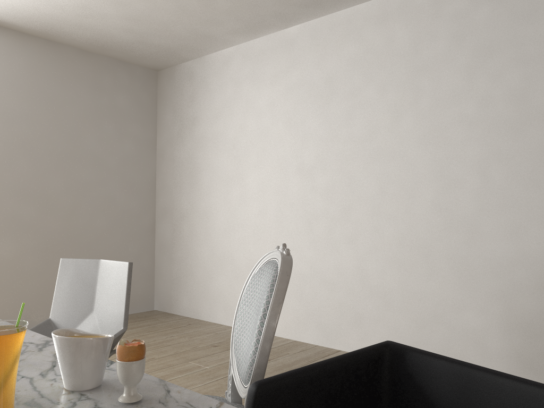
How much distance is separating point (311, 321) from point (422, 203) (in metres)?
1.18

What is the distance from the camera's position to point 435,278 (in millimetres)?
2827

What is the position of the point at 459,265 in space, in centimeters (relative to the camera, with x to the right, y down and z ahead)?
(109, 36, 274)

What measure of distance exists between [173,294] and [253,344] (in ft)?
11.4

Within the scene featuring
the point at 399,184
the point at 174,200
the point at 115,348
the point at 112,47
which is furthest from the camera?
the point at 174,200

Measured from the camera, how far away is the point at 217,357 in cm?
305

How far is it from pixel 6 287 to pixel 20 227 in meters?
0.47

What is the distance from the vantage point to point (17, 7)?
331cm

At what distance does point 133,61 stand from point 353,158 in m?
2.46

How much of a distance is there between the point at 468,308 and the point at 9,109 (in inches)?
141

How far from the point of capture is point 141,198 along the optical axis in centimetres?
455

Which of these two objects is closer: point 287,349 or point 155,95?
point 287,349

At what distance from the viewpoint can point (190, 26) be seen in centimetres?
362

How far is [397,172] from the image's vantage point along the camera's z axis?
3.01 m

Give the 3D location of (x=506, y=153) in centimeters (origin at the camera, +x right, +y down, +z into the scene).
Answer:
(129, -28, 259)

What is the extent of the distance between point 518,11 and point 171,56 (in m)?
2.85

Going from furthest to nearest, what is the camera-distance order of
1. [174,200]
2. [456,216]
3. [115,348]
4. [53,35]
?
[174,200]
[53,35]
[115,348]
[456,216]

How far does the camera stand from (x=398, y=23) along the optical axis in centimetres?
303

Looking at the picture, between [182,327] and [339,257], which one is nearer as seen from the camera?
[339,257]

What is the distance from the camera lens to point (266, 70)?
3.76m

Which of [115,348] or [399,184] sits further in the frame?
[115,348]

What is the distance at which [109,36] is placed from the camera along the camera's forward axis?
383 cm

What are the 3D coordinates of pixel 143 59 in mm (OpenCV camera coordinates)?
(-1193, -1341, 4364)
